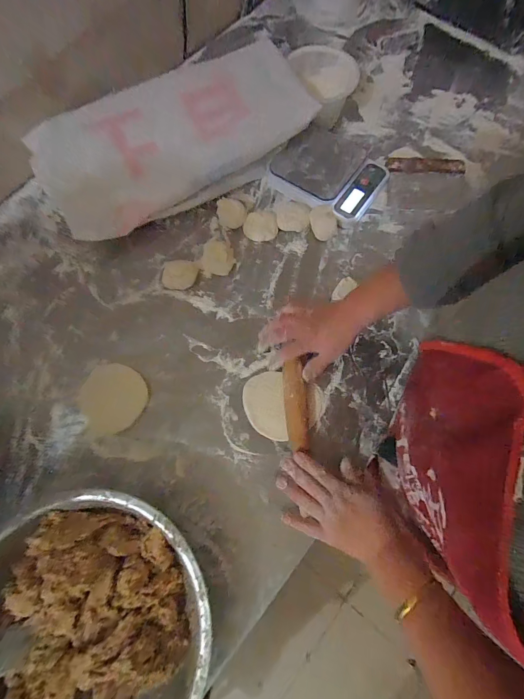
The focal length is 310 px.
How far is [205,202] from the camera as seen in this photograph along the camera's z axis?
570mm

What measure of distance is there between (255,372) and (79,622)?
363 mm

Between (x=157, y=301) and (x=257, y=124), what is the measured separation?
35.5cm

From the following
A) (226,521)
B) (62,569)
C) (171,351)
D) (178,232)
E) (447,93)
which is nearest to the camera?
(62,569)

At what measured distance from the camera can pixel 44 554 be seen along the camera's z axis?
36.5cm

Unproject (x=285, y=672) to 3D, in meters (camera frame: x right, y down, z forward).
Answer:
(0.081, 1.116, 1.084)

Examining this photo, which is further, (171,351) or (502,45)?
(502,45)

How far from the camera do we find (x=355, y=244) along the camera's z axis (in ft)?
1.83

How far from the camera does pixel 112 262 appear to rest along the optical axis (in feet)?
1.77

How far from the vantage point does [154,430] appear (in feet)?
1.55

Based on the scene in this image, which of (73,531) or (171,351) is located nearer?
(73,531)

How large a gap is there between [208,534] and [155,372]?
0.810ft

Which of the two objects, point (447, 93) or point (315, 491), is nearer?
point (315, 491)

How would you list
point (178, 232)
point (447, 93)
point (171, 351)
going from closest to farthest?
point (171, 351)
point (178, 232)
point (447, 93)

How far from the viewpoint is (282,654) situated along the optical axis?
1114 mm

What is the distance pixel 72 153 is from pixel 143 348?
33.8cm

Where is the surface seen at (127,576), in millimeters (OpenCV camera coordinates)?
(-158, 267, 369)

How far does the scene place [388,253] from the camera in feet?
1.80

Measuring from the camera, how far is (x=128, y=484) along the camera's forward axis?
17.60 inches

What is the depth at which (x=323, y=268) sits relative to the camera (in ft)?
1.78

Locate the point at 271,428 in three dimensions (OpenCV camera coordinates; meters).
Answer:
(0.014, 0.117, 0.464)

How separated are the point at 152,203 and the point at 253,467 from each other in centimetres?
47.7

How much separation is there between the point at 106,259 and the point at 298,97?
1.400ft
